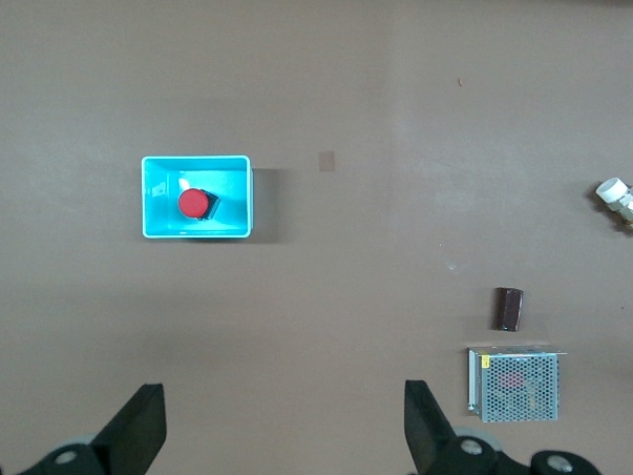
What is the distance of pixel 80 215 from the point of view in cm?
60.8

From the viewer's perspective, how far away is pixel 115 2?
1.957ft

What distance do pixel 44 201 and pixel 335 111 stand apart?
45.9 cm

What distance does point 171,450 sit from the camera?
0.62 m

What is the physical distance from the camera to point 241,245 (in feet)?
2.01

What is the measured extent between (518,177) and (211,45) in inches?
19.57

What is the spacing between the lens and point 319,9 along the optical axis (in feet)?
1.96

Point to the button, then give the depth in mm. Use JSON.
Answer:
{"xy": [192, 202], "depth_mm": 529}

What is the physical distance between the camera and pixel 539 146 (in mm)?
607

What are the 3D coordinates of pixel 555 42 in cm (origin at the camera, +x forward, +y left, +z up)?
(60.1, -35.5, 28.9)

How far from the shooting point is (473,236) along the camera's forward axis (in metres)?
0.61

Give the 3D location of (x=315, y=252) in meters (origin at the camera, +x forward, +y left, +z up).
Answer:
(0.612, 0.002, -0.023)

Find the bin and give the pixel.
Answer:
[196, 231]

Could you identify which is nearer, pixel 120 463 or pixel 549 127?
pixel 120 463

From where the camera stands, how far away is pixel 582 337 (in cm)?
61.7

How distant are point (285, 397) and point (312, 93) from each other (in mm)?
461

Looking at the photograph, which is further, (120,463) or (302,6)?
(302,6)

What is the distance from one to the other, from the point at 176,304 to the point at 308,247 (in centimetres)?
21.7
